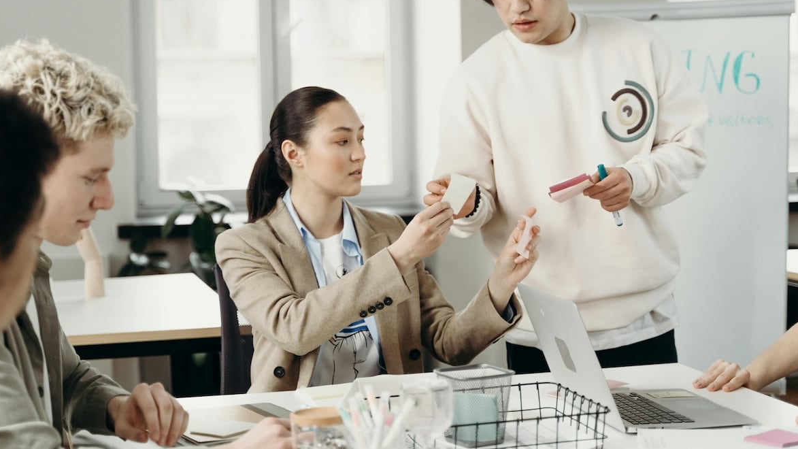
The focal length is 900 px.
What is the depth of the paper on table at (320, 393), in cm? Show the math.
Edge pixels: (294, 392), (352, 386)
True span ≈ 10.8 cm
Span in the image = sqrt((352 - 294)^2 + (392 - 386)^2) = 58 px
Depth = focal length * true span / span in the image = 900 * 10.8 / 58 = 167.6 cm
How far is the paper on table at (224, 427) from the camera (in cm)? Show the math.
Edge pixels: (187, 426), (266, 417)
True span ≈ 13.6 cm
Span in the image = sqrt((266 - 187)^2 + (426 - 417)^2) = 80 px
Depth = focal length * true span / span in the image = 900 * 13.6 / 80 = 153.0 cm
